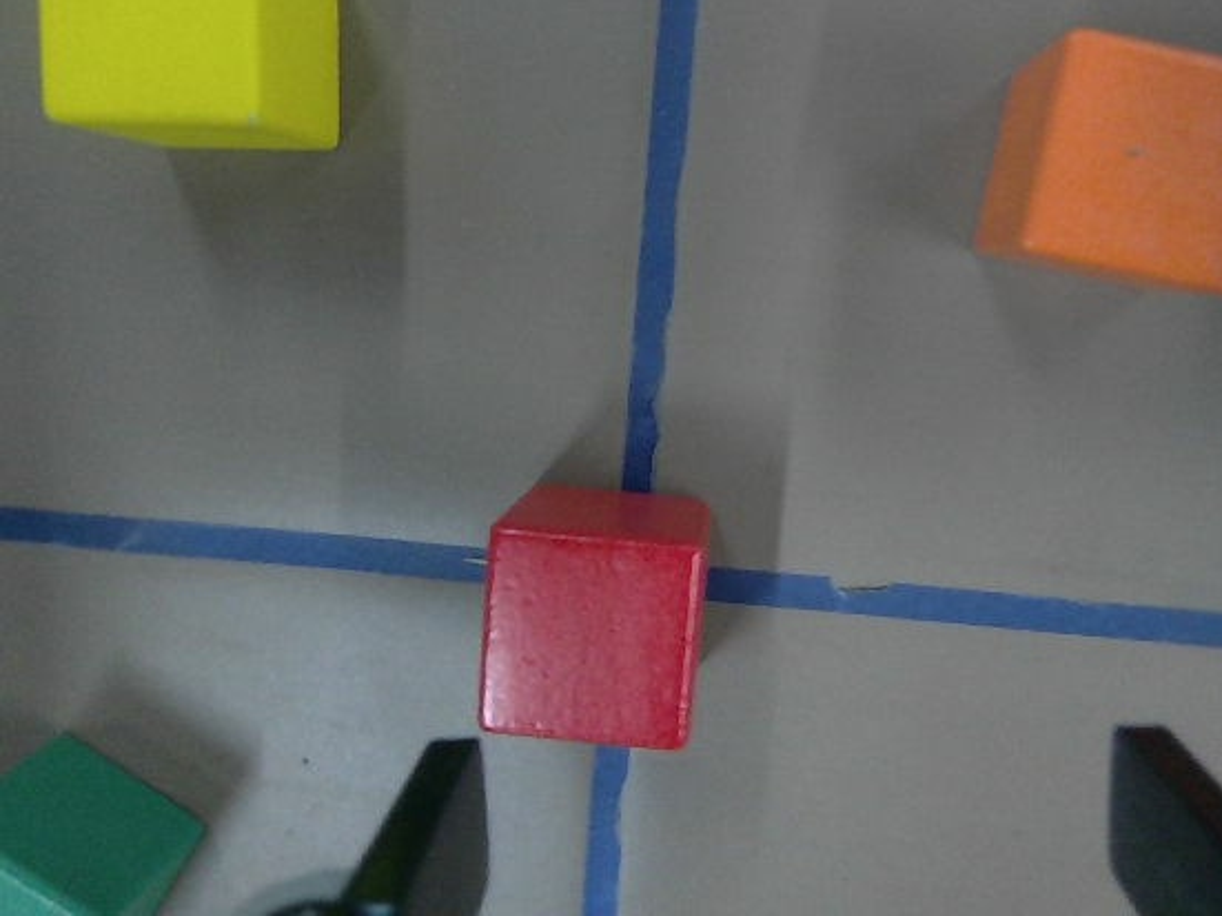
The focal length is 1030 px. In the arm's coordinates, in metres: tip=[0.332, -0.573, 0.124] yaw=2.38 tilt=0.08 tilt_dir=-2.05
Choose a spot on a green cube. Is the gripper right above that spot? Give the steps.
Green cube: at (96, 843)
Where the gripper would land: (769, 577)
Gap right in the picture ≈ -0.175 m
Gap up in the picture ≈ -0.059 m
Picture right, in the arm's axes = (cos(yaw), sin(yaw)) = (cos(2.38), sin(2.38)) = (-0.724, 0.690)
Picture up, in the arm's axes = (-sin(yaw), cos(yaw)) = (-0.690, -0.724)
Move = gap right × picture right + gap up × picture up = -0.175 × (-0.724, 0.690) + (-0.059) × (-0.690, -0.724) = (0.167, -0.078) m
New position = tip + move = (0.332, -0.573) + (0.167, -0.078) = (0.499, -0.651) m
Distance to move = √(0.167² + (-0.078)²) = 0.184 m
Lined up (within 0.02 m)? 0.184 ≥ 0.02, so no
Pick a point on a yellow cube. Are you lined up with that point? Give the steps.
Yellow cube: at (189, 18)
Where the gripper would land: (769, 577)
Gap right in the picture ≈ -0.123 m
Gap up in the picture ≈ 0.138 m
Picture right, in the arm's axes = (cos(yaw), sin(yaw)) = (cos(2.38), sin(2.38)) = (-0.724, 0.690)
Picture up, in the arm's axes = (-sin(yaw), cos(yaw)) = (-0.690, -0.724)
Move = gap right × picture right + gap up × picture up = -0.123 × (-0.724, 0.690) + 0.138 × (-0.690, -0.724) = (-0.006, -0.185) m
New position = tip + move = (0.332, -0.573) + (-0.006, -0.185) = (0.326, -0.758) m
Distance to move = √((-0.006)² + (-0.185)²) = 0.185 m
Lined up (within 0.02 m)? 0.185 ≥ 0.02, so no
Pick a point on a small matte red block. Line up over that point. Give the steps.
Small matte red block: at (593, 599)
Where the gripper would land: (769, 577)
Gap right in the picture ≈ -0.042 m
Gap up in the picture ≈ 0.007 m (measured parallel to the ground, though from here the point appears below the landing spot)
Picture right, in the arm's axes = (cos(yaw), sin(yaw)) = (cos(2.38), sin(2.38)) = (-0.724, 0.690)
Picture up, in the arm's axes = (-sin(yaw), cos(yaw)) = (-0.690, -0.724)
Move = gap right × picture right + gap up × picture up = -0.042 × (-0.724, 0.690) + 0.007 × (-0.690, -0.724) = (0.026, -0.034) m
New position = tip + move = (0.332, -0.573) + (0.026, -0.034) = (0.358, -0.607) m
Distance to move = √(0.026² + (-0.034)²) = 0.043 m
Already lined up (within 0.02 m)? 0.043 ≥ 0.02, so no
